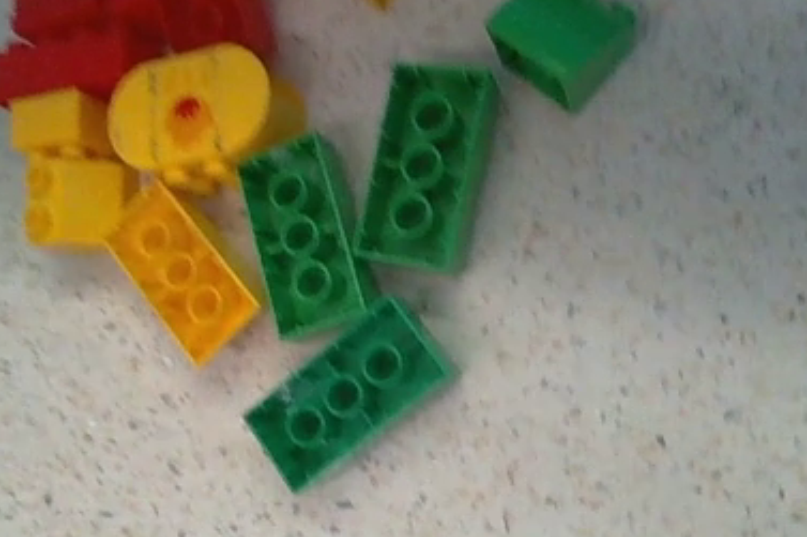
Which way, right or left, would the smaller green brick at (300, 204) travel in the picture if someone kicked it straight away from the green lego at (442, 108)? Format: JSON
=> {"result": "left"}
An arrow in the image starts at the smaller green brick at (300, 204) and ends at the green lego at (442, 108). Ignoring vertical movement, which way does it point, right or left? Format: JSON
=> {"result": "right"}
